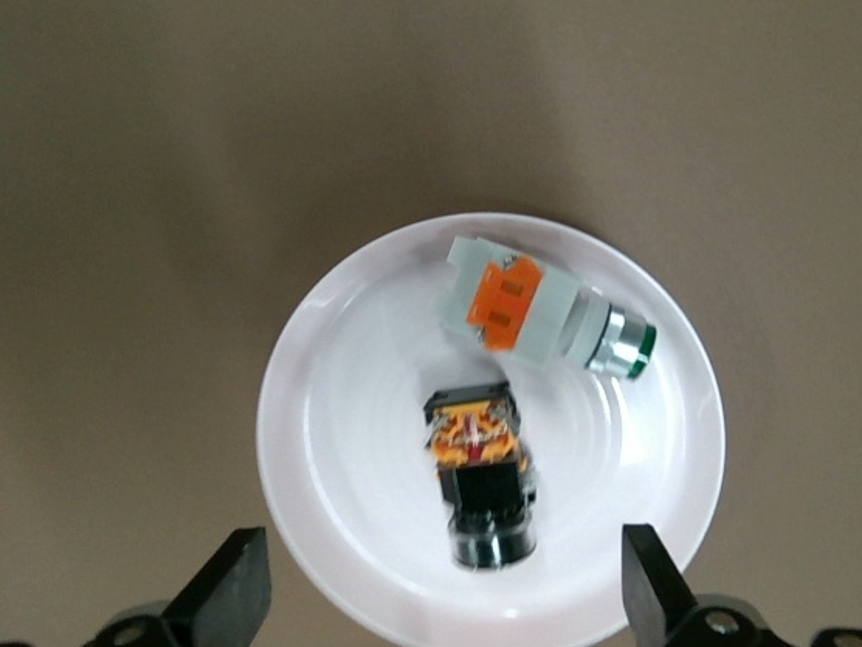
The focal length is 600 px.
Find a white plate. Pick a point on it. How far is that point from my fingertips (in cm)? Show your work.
Where the fingertips would meet: pixel (444, 536), depth ≈ 16.4 cm
White plate: pixel (624, 450), depth ≈ 24.4 cm
Ahead = object depth - fingertip depth = 24.4 - 16.4 = 8.0 cm
Right of the fingertips ≈ 6.8 cm
Down from the fingertips ≈ -0.5 cm
Total distance = √(ahead² + right² + down²) = √(8.0² + 6.8² + (-0.5)²) = 10.5 cm
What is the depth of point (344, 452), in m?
0.25
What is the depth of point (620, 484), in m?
0.25
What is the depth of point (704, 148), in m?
0.23
